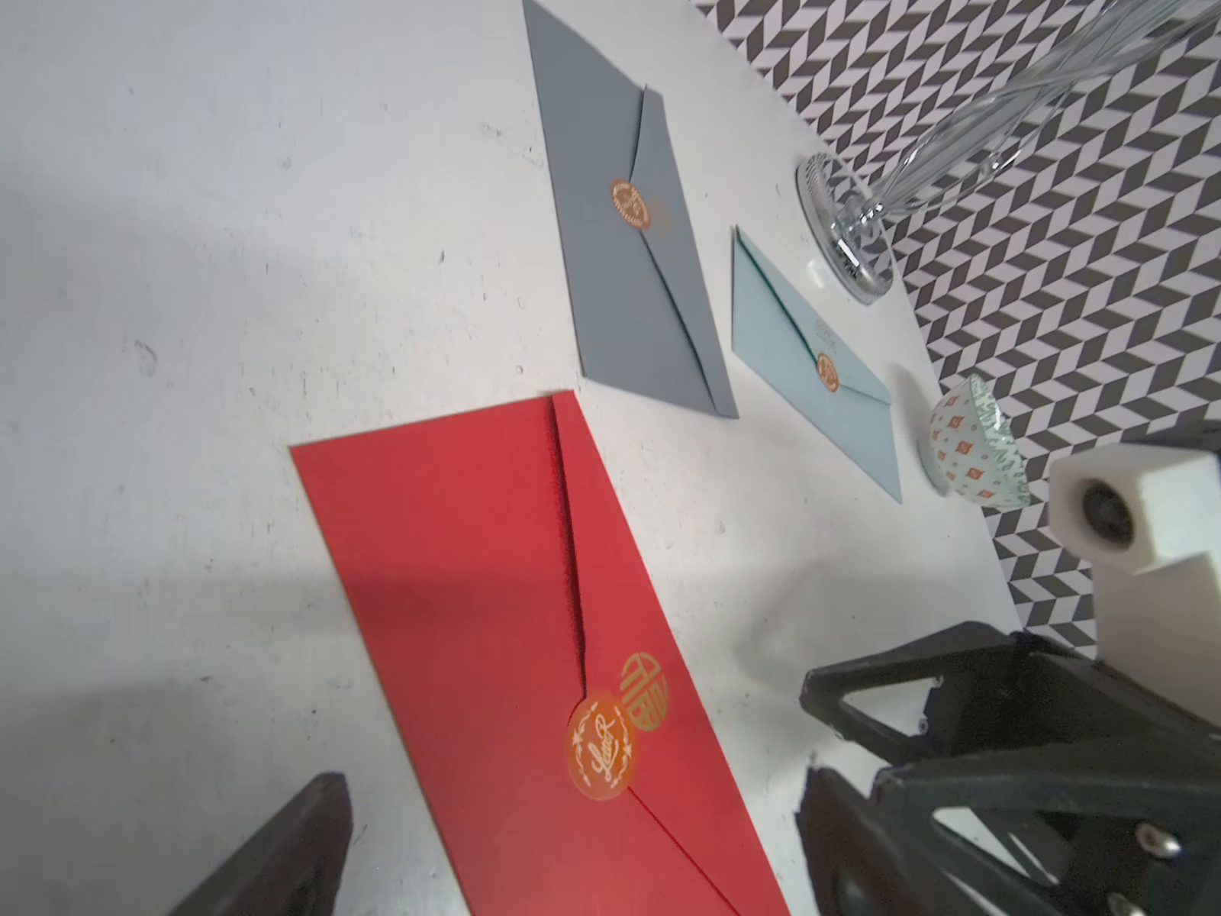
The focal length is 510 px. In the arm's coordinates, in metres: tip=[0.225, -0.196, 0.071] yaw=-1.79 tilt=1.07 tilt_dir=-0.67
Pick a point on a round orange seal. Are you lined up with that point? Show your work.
Round orange seal: at (600, 733)
Where the gripper would land if lowered vertically: (416, 773)
Offset right in the image: about 0.066 m
Offset up in the image: about 0.011 m
Image right, in the arm's axes = (cos(yaw), sin(yaw)) = (cos(-1.79), sin(-1.79)) = (-0.217, -0.976)
Image up, in the arm's axes = (-sin(yaw), cos(yaw)) = (0.976, -0.217)
Move = offset right * image right + offset up * image up = 0.066 * (-0.217, -0.976) + 0.011 * (0.976, -0.217) = (-0.004, -0.067) m
New position = tip + move = (0.225, -0.196) + (-0.004, -0.067) = (0.221, -0.263) m
Length of the move = sqrt((-0.004)^2 + (-0.067)^2) = 0.067 m
Lined up (within 0.02 m)? 0.067 >= 0.02, so no
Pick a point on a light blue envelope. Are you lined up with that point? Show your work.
Light blue envelope: at (784, 341)
Where the gripper would land if lowered vertically: (416, 773)
Offset right in the image: about 0.244 m
Offset up in the image: about 0.253 m
Image right, in the arm's axes = (cos(yaw), sin(yaw)) = (cos(-1.79), sin(-1.79)) = (-0.217, -0.976)
Image up, in the arm's axes = (-sin(yaw), cos(yaw)) = (0.976, -0.217)
Move = offset right * image right + offset up * image up = 0.244 * (-0.217, -0.976) + 0.253 * (0.976, -0.217) = (0.194, -0.293) m
New position = tip + move = (0.225, -0.196) + (0.194, -0.293) = (0.419, -0.489) m
Length of the move = sqrt(0.194^2 + (-0.293)^2) = 0.351 m
Lined up (within 0.02 m)? 0.351 >= 0.02, so no
